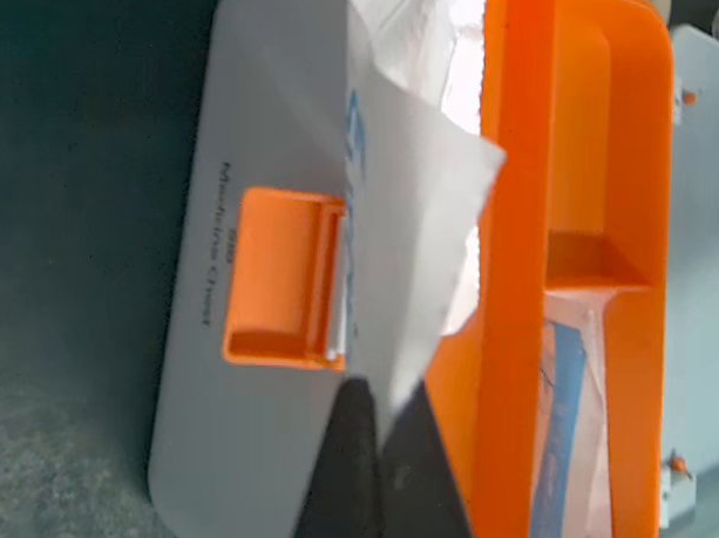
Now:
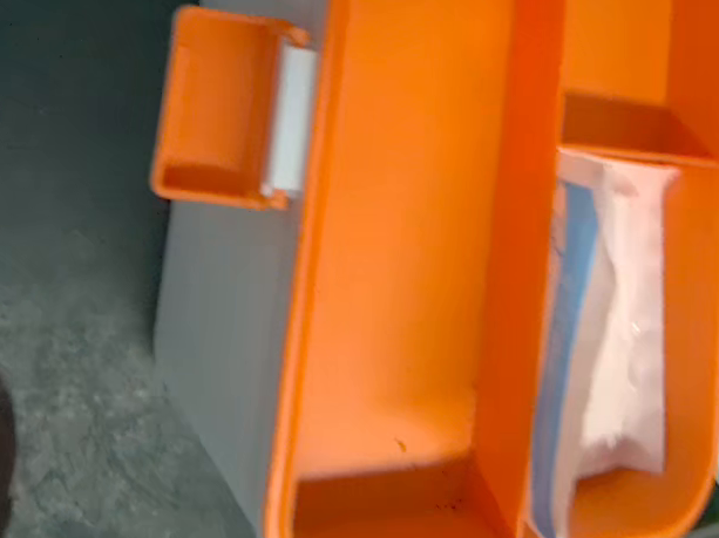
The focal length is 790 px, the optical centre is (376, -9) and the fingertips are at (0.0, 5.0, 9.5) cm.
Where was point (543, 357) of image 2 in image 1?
[536, 476]
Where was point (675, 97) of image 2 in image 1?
[611, 228]
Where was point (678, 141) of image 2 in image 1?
[616, 266]
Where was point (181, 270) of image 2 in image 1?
[175, 405]
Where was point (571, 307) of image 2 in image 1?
[566, 433]
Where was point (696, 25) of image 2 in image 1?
[628, 168]
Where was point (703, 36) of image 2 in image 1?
[635, 178]
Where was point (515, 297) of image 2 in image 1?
[508, 423]
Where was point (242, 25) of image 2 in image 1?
[299, 202]
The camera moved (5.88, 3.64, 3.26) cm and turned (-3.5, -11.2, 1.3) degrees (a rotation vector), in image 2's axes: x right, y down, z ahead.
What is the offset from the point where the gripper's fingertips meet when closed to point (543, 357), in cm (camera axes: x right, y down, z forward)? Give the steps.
Match in image 1: (536, 476)
Lens distortion: small
With the camera's turn undone = (536, 476) rotated by (3.5, 11.2, -1.3) degrees = (708, 433)
Parallax in x = 708 - 543 = 165 px
Pixels from centre = 708 - 376 = 332 px
Depth = (focal length * move right - pixels from centre * move ahead) / parallax = (790 * 5.88 - 332 * 3.26) / 165 = (4645.2 - 1082.32) / 165 = 3562.88 / 165 = 21.6 cm
Right of the camera ~ 4.6 cm
Down from the camera ~ 9.4 cm
From the fingertips = (right, down, depth) - fingertips = (4.6, 9.4, 21.6) - (0.0, 5.0, 9.5) = (4.6, 4.4, 12.1) cm
Would the fingertips close on that exact spot? no
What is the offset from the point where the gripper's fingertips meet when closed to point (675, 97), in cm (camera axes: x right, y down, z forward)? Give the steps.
Match in image 1: (611, 228)
Lens distortion: small
With the camera's turn undone = (611, 228) rotated by (3.5, 11.2, -1.3) degrees = (791, 186)
Parallax in x = 791 - 675 = 116 px
Pixels from centre = 791 - 376 = 415 px
Depth = (focal length * move right - pixels from centre * move ahead) / parallax = (790 * 5.88 - 415 * 3.26) / 116 = (4645.2 - 1352.9) / 116 = 3292.3 / 116 = 28.4 cm
Right of the camera ~ 10.8 cm
Down from the camera ~ 3.6 cm
From the fingertips = (right, down, depth) - fingertips = (10.8, 3.6, 28.4) - (0.0, 5.0, 9.5) = (10.8, -1.4, 18.9) cm
Would the fingertips close on that exact spot? no
